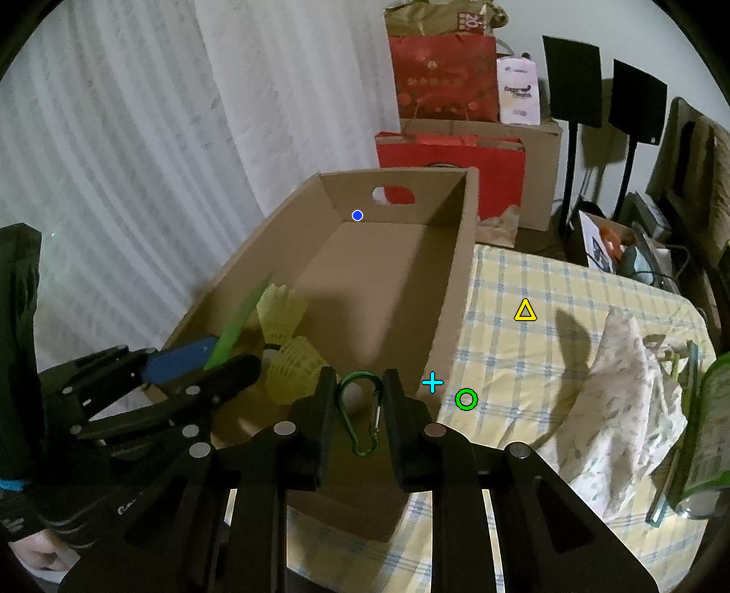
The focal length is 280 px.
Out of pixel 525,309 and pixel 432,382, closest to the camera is pixel 432,382.
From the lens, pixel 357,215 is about forty-two centimetres away.
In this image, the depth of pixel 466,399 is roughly twenty-two centimetres.
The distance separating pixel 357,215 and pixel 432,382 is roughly thirty-three centimetres.
